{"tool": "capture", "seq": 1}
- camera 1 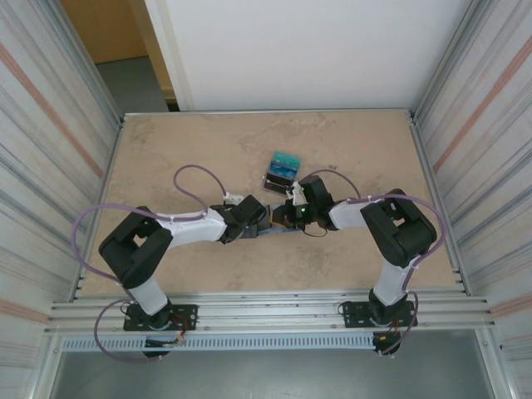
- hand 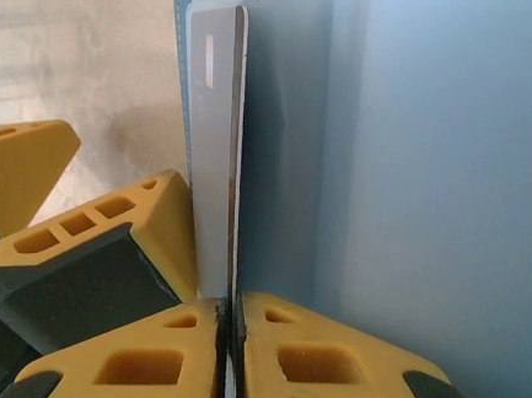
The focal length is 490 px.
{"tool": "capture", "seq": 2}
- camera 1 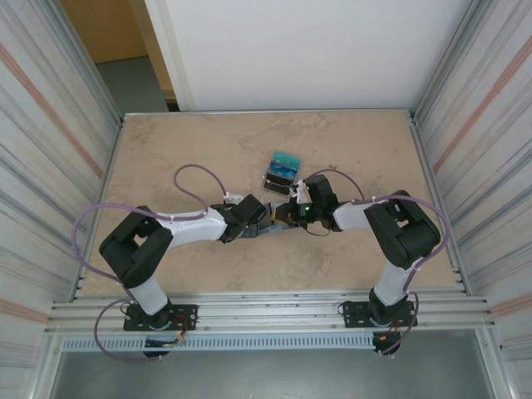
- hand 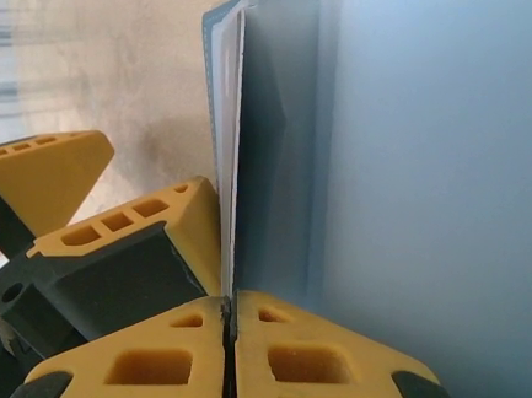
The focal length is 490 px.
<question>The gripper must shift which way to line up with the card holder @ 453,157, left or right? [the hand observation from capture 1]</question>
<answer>Right.</answer>
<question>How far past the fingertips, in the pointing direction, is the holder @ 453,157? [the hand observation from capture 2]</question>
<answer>Roughly 0.6 cm.</answer>
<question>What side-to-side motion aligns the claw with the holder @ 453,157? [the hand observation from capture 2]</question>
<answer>3.9 cm to the right.</answer>
